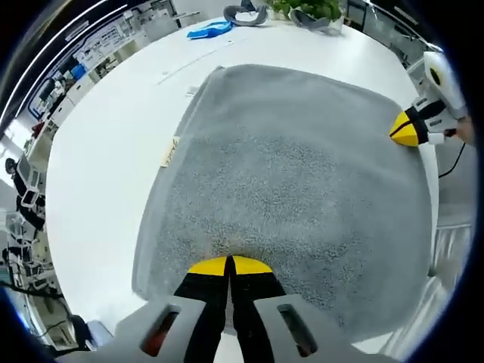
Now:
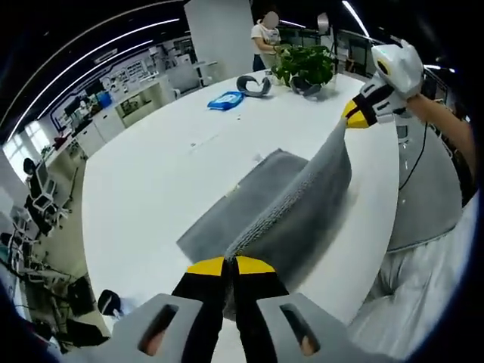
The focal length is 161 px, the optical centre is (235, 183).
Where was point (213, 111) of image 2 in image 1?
[195, 41]
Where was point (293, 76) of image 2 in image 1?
[294, 9]
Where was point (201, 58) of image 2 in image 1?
[181, 11]
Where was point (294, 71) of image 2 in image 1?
[295, 4]
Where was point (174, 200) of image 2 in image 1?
[132, 150]
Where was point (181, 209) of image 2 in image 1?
[140, 164]
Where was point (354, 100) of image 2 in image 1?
moved
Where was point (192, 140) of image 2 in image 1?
[165, 69]
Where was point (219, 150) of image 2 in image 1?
[203, 72]
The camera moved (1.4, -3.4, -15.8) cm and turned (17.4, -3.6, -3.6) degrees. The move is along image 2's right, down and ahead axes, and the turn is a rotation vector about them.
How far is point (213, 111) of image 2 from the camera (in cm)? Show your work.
In image 1: (195, 41)
Lens distortion: too large to triangulate
Depth ≈ 65.2 cm
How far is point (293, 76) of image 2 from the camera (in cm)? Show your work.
In image 1: (294, 9)
Lens distortion: too large to triangulate
Depth ≈ 67.1 cm
